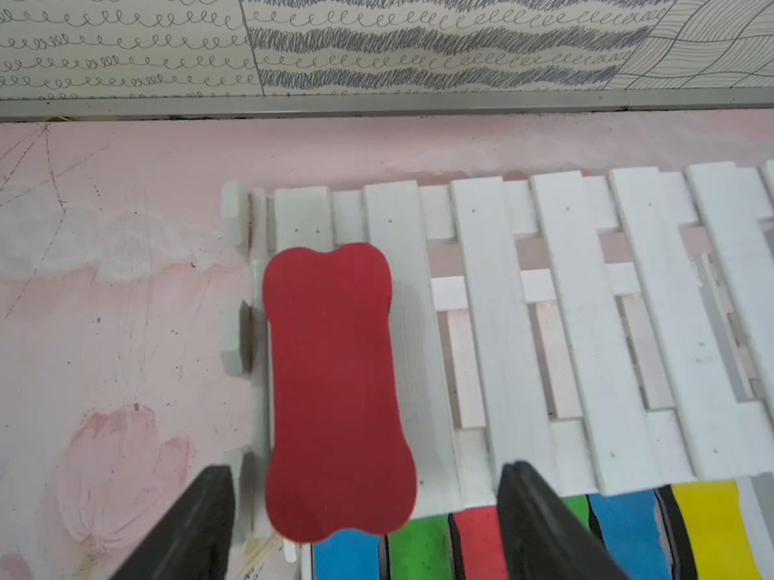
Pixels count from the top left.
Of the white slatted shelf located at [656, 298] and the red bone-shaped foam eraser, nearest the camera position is the red bone-shaped foam eraser.
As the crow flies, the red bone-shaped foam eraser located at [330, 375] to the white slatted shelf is 0.114 m.
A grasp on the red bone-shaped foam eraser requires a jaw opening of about 0.032 m.
